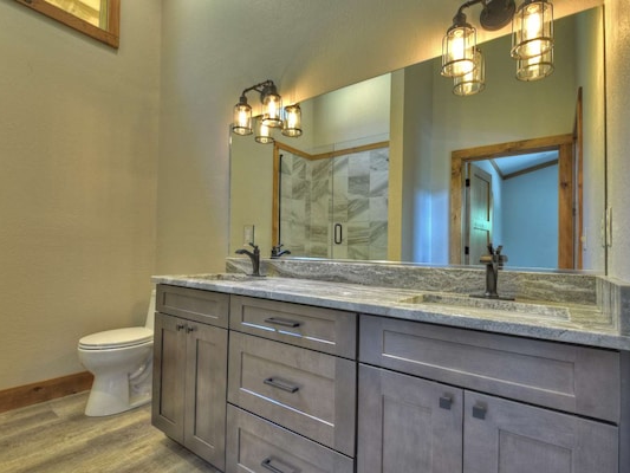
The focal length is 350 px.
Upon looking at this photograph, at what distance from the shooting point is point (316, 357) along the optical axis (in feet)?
4.08

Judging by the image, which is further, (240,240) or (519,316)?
(240,240)

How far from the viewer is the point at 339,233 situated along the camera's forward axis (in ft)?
6.52

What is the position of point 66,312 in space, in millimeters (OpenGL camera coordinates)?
(-1774, -544, -2365)

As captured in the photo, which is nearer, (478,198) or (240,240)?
(478,198)

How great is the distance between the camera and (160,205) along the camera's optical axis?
2.87m

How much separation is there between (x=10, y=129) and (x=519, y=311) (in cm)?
296

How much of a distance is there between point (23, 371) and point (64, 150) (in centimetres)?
152

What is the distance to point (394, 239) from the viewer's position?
5.82ft

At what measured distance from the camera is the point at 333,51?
197 centimetres

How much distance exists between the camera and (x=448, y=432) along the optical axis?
3.22ft

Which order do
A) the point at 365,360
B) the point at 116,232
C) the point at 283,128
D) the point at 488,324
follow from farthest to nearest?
1. the point at 116,232
2. the point at 283,128
3. the point at 365,360
4. the point at 488,324

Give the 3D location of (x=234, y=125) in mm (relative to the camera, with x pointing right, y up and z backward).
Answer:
(-537, 733, -2274)

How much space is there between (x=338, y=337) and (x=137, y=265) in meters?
2.22

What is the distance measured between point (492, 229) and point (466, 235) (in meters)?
0.11

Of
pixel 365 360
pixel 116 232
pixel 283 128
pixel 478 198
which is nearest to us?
pixel 365 360

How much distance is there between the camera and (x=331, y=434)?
1.19 metres

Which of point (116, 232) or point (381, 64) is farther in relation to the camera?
point (116, 232)

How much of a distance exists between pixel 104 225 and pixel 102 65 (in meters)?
1.23

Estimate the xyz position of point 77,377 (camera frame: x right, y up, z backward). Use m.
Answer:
(-1.73, -1.03, -2.41)

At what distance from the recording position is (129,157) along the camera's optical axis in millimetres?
2728

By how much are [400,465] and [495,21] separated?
1.69 m

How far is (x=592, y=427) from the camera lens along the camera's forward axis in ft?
2.72
